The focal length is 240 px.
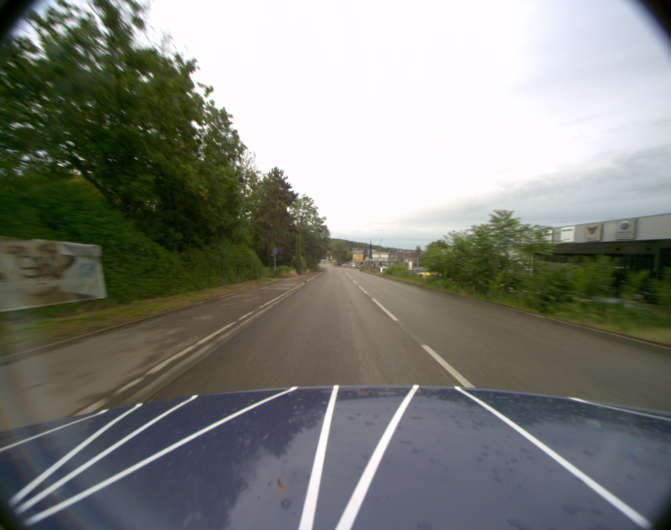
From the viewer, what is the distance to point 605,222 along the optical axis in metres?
16.0

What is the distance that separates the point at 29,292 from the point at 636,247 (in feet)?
121

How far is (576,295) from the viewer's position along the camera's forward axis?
6.13 meters

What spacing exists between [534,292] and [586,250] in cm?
2318

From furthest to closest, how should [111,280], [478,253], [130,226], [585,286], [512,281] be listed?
[478,253] → [512,281] → [130,226] → [111,280] → [585,286]

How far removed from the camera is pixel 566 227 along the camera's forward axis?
19037 mm

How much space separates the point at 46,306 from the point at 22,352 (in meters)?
1.99

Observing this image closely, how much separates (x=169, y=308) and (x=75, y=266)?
7.89 feet

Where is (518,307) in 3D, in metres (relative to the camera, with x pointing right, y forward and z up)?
(5.68, 7.36, -1.25)

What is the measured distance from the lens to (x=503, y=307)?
26.0 feet

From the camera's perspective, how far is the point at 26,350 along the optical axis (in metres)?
3.92

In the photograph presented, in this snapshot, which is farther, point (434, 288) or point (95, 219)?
point (434, 288)

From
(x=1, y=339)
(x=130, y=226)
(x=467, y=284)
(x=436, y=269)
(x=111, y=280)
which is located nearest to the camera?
(x=1, y=339)

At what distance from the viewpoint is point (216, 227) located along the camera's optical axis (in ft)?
37.0

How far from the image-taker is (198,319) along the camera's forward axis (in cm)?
656

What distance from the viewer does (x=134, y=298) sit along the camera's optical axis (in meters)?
7.62

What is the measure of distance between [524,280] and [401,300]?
4.48 meters

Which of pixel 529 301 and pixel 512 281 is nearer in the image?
pixel 529 301

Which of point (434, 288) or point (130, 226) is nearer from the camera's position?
point (130, 226)

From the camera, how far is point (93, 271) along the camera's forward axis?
6355 mm

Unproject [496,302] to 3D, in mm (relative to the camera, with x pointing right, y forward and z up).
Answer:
(5771, 8517, -1249)

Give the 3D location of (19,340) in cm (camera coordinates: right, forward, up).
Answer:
(-586, 434, -134)

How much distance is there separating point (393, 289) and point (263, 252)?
29822 mm
